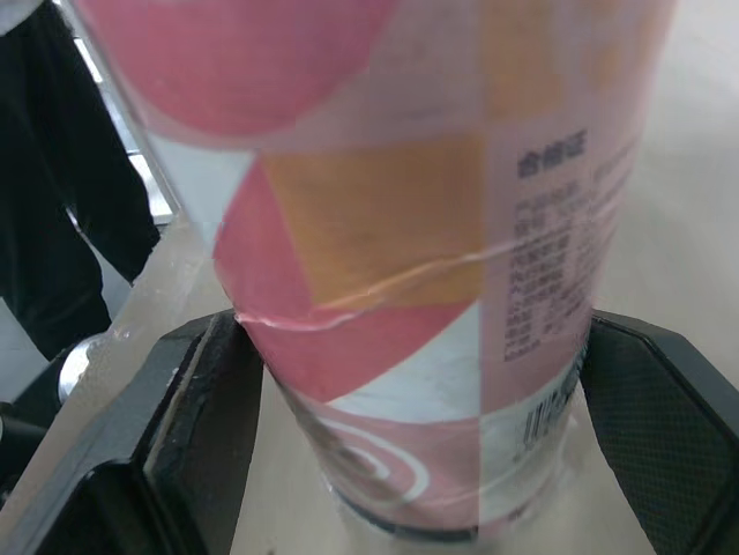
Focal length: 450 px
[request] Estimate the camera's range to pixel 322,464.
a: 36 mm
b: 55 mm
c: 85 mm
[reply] c
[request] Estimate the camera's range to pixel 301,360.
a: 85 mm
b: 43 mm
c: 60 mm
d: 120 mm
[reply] c
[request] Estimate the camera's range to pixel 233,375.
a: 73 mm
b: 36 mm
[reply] a
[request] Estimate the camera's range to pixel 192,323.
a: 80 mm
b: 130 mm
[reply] a
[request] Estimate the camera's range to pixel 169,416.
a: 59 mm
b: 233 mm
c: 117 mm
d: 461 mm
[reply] a
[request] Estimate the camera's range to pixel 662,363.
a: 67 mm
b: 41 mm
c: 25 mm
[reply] a
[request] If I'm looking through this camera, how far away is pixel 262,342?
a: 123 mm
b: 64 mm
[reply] b
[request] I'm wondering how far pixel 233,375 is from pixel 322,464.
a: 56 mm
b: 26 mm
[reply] b
